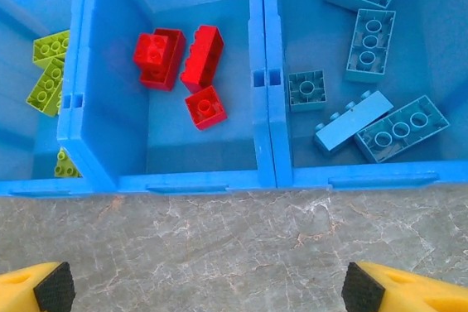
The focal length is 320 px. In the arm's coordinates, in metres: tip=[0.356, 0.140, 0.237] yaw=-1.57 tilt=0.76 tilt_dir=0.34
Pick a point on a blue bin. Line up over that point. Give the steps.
Blue bin: at (308, 30)
Spot straight below the gripper: (277, 250)
Gap right in the image: about 0.042 m
Gap up in the image: about 0.218 m
Image right, in the arm's axes = (cos(yaw), sin(yaw)) = (cos(-1.57), sin(-1.57)) = (0.001, -1.000)
Image up, in the arm's axes = (-sin(yaw), cos(yaw)) = (1.000, 0.001)
Move = gap right * image right + gap up * image up = 0.042 * (0.001, -1.000) + 0.218 * (1.000, 0.001) = (0.218, -0.042) m
New position = tip + move = (0.356, 0.140) + (0.218, -0.042) = (0.574, 0.098) m
Distance to move = sqrt(0.218^2 + (-0.042)^2) = 0.222 m
Lined up already (within 0.02 m)? 0.222 >= 0.02, so no
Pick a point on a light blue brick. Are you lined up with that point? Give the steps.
Light blue brick: at (417, 121)
Spot straight below the gripper: (277, 250)
Gap right in the image: about 0.121 m
Gap up in the image: about 0.106 m
Image right, in the arm's axes = (cos(yaw), sin(yaw)) = (cos(-1.57), sin(-1.57)) = (0.001, -1.000)
Image up, in the arm's axes = (-sin(yaw), cos(yaw)) = (1.000, 0.001)
Move = gap right * image right + gap up * image up = 0.121 * (0.001, -1.000) + 0.106 * (1.000, 0.001) = (0.106, -0.121) m
New position = tip + move = (0.356, 0.140) + (0.106, -0.121) = (0.462, 0.019) m
Distance to move = sqrt(0.106^2 + (-0.121)^2) = 0.161 m
Lined up (within 0.02 m)? 0.161 >= 0.02, so no
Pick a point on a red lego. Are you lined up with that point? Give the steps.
Red lego: at (207, 46)
Spot straight below the gripper: (277, 250)
Gap right in the image: about -0.056 m
Gap up in the image: about 0.197 m
Image right, in the arm's axes = (cos(yaw), sin(yaw)) = (cos(-1.57), sin(-1.57)) = (0.001, -1.000)
Image up, in the arm's axes = (-sin(yaw), cos(yaw)) = (1.000, 0.001)
Move = gap right * image right + gap up * image up = -0.056 * (0.001, -1.000) + 0.197 * (1.000, 0.001) = (0.197, 0.056) m
New position = tip + move = (0.356, 0.140) + (0.197, 0.056) = (0.553, 0.196) m
Distance to move = sqrt(0.197^2 + 0.056^2) = 0.205 m
Lined up (within 0.02 m)? 0.205 >= 0.02, so no
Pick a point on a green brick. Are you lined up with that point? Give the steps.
Green brick: at (50, 46)
Spot straight below the gripper: (277, 250)
Gap right in the image: about -0.261 m
Gap up in the image: about 0.239 m
Image right, in the arm's axes = (cos(yaw), sin(yaw)) = (cos(-1.57), sin(-1.57)) = (0.001, -1.000)
Image up, in the arm's axes = (-sin(yaw), cos(yaw)) = (1.000, 0.001)
Move = gap right * image right + gap up * image up = -0.261 * (0.001, -1.000) + 0.239 * (1.000, 0.001) = (0.239, 0.261) m
New position = tip + move = (0.356, 0.140) + (0.239, 0.261) = (0.595, 0.401) m
Distance to move = sqrt(0.239^2 + 0.261^2) = 0.354 m
Lined up (within 0.02 m)? 0.354 >= 0.02, so no
